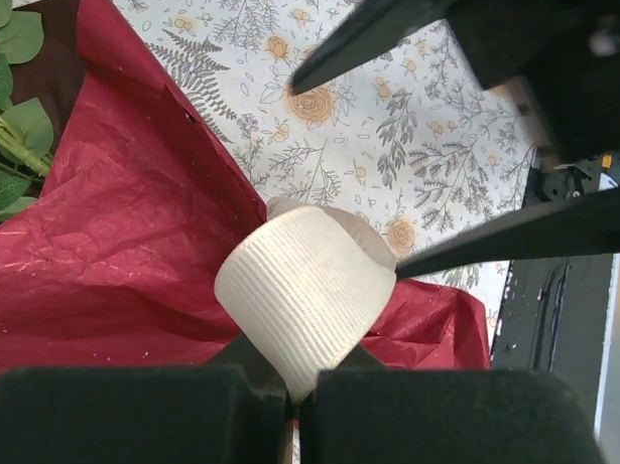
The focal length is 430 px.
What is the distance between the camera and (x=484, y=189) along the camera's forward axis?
0.42m

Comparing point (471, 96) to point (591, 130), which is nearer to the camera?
point (591, 130)

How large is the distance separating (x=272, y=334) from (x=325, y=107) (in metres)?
0.33

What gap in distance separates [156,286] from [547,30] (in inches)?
9.36

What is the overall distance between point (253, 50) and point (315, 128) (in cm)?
8.6

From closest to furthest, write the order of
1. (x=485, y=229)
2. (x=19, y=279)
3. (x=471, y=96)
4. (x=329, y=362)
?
1. (x=329, y=362)
2. (x=485, y=229)
3. (x=19, y=279)
4. (x=471, y=96)

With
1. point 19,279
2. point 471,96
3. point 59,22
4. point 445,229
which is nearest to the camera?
point 19,279

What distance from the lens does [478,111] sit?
0.44 m

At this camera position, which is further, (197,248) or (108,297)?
(197,248)

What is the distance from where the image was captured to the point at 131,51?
10.50 inches

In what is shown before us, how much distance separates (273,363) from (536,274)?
0.40 m

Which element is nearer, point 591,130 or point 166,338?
point 591,130

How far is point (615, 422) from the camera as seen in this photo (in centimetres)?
40.0

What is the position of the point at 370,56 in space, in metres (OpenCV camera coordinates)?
(0.025, -0.073, 0.181)

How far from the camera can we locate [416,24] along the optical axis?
0.17 metres

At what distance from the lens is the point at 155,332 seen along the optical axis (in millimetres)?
247

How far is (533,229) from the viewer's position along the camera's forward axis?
0.468 feet

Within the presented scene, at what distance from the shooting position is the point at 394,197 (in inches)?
15.15

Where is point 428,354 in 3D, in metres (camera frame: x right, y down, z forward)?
(0.083, 0.086, 0.302)

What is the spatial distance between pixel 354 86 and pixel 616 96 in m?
0.28

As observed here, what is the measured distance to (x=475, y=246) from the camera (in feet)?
0.50

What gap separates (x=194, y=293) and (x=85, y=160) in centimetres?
10.8

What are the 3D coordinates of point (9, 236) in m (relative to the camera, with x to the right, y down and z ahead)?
(-0.168, 0.002, 0.238)
